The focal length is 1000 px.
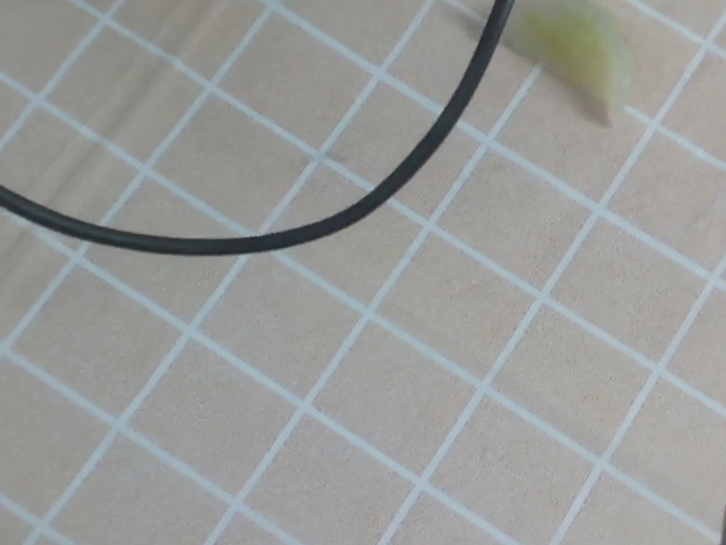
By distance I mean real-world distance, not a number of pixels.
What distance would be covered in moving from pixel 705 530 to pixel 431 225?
142 millimetres

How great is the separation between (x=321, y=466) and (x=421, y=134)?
0.417ft

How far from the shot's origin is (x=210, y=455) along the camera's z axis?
13.39 inches

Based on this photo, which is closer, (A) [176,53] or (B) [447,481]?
(B) [447,481]

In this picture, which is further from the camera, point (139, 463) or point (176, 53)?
point (176, 53)

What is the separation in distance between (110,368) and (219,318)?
0.041m

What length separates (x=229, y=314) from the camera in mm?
354

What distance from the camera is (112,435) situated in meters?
0.342

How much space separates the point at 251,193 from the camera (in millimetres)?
368

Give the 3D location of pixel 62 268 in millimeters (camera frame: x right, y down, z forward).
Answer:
(-106, -1, 360)

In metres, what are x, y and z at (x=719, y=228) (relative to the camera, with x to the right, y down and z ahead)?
(0.130, -0.016, 0.363)

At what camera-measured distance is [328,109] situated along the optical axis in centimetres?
37.7

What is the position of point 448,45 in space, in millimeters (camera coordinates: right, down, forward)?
(33, -85, 384)

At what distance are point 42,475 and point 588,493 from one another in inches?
7.24

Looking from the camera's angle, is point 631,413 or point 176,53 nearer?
point 631,413

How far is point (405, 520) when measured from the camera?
333 millimetres

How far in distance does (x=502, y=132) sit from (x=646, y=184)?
0.056 meters

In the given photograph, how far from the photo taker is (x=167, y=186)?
36.8 centimetres

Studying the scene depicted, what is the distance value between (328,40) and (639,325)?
157 millimetres

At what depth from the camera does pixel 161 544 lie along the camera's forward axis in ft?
1.089

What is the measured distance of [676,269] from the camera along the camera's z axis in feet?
1.177
